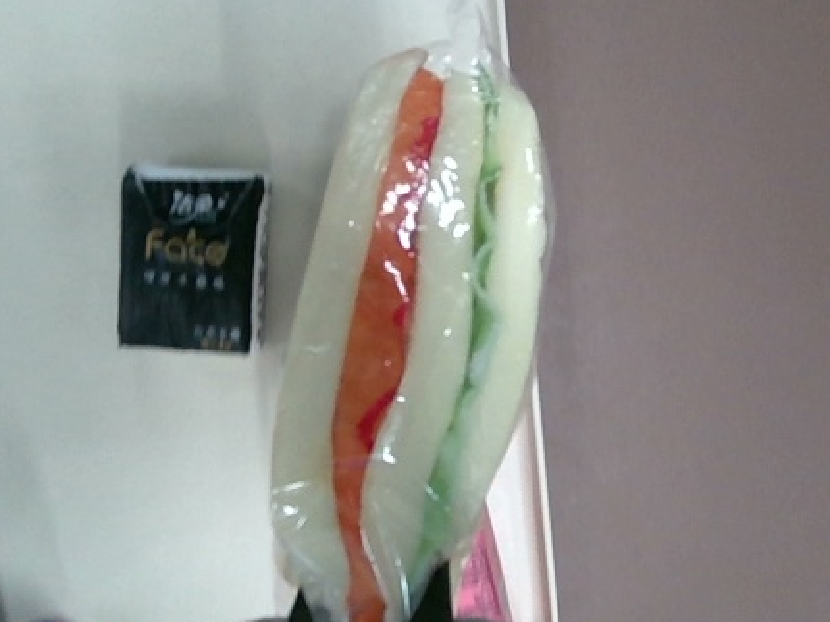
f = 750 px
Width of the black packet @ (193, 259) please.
Something like 5.3 centimeters.
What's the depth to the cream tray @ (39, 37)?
30.4 centimeters from the camera.
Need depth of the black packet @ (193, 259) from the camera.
Maybe 29.0 centimeters.
